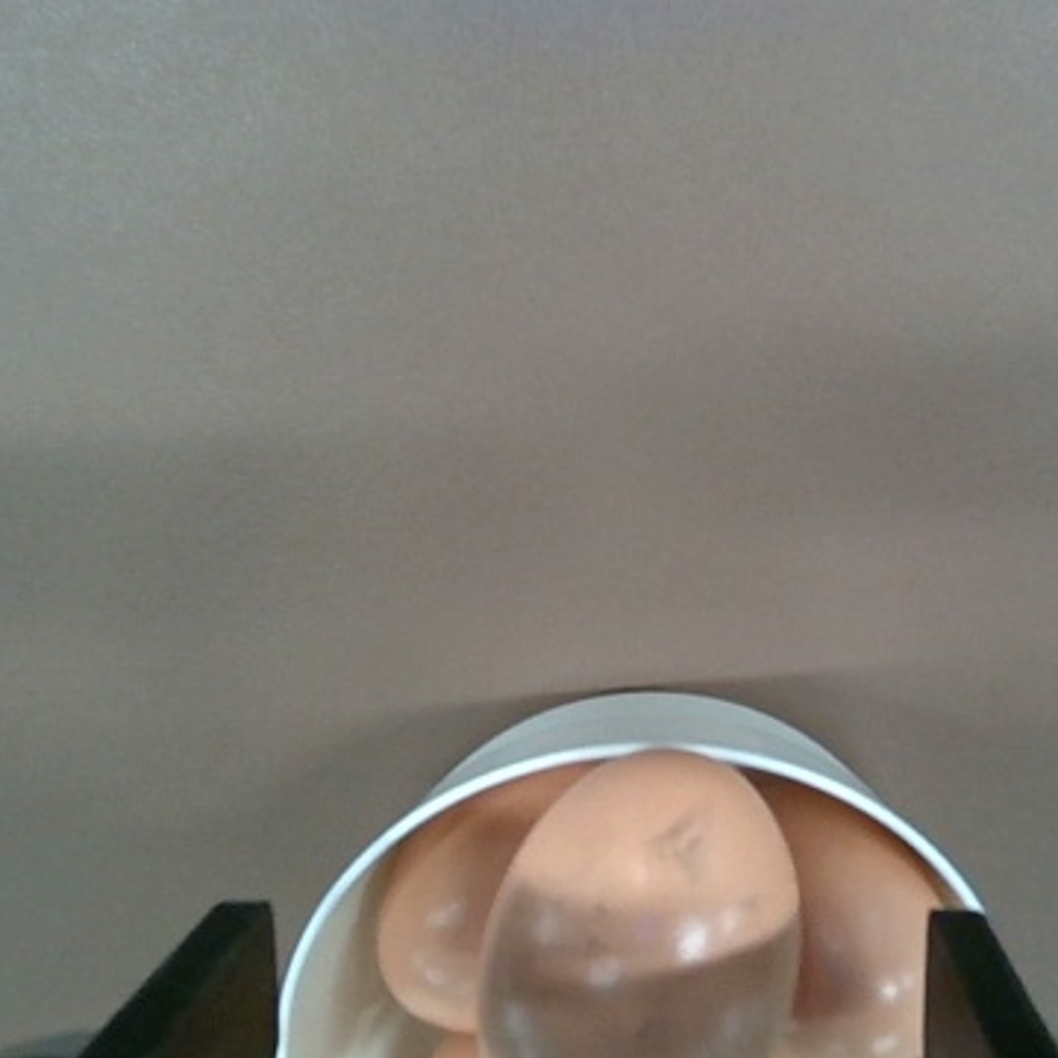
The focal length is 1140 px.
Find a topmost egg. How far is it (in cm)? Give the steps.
Location: (639, 944)
Endpoints: (482, 957), (795, 978)
Size in the image = sqrt((795 - 482)**2 + (978 - 957)**2) = 314 px
Real size ~ 4.4 cm
Distance = focal length * real size / size in the image = 1140 * 4.4 / 314 = 16.0 cm
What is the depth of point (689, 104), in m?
0.188
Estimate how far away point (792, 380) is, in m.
0.201
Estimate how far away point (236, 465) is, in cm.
20.1
